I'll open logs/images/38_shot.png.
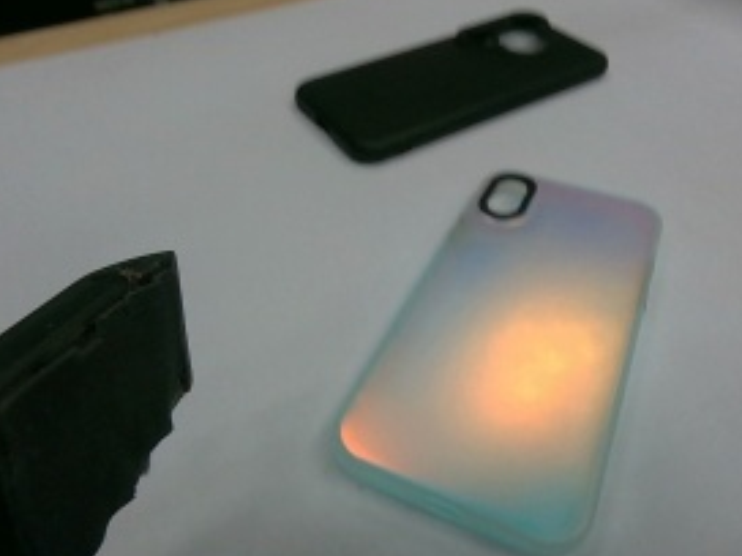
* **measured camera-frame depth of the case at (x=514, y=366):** 19.3 cm
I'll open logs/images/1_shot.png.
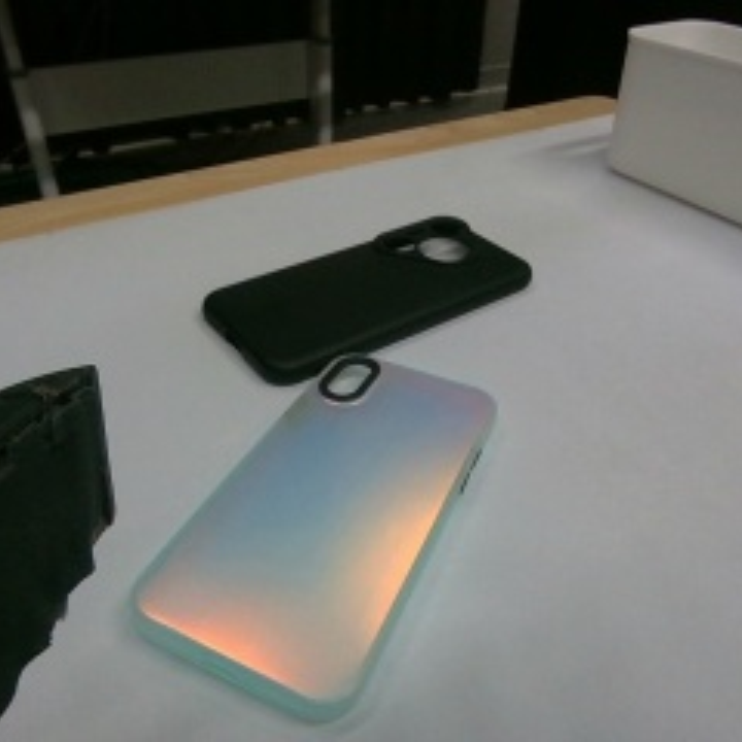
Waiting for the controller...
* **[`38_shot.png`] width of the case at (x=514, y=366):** 7.7 cm
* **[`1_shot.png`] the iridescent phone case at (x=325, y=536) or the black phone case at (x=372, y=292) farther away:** the black phone case
